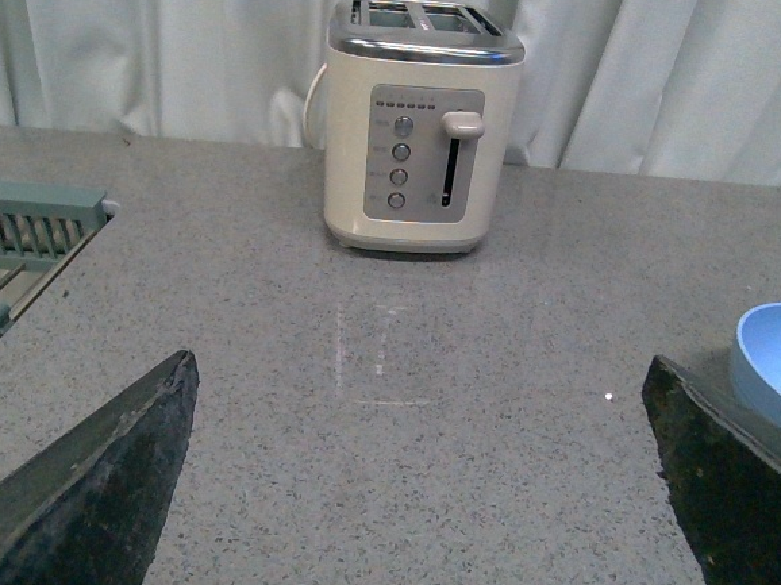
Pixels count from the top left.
Tell me which way, left or right, the TCP should go for the toaster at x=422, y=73. right
What distance along the pointing axis separates the jaws from the toaster? (Unit: centimeters) 33.1 cm
